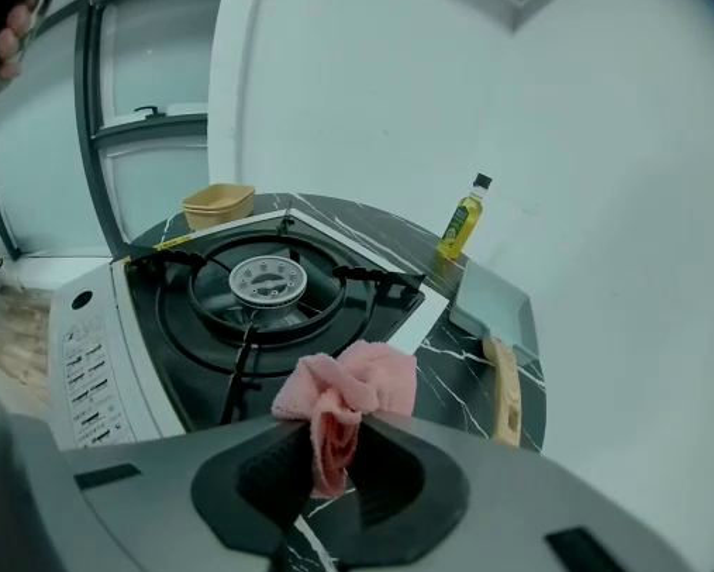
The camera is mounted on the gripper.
Q1. What's the distance from my viewpoint to the pink cloth at (348, 386) (centimeters)?
A1. Approx. 9.3 centimeters

Q2. I'd like to know which is nearer the camera: the cleaver at (497, 300) or the round burner at (265, 282).
A2. The round burner

Q3. How far from the camera would you say the point at (375, 293) is (centimeters)?
A3. Approx. 19.9 centimeters

Q4. Can you tell me which is farther away, the point at (283, 221) or the point at (489, 286)?
A4. The point at (489, 286)

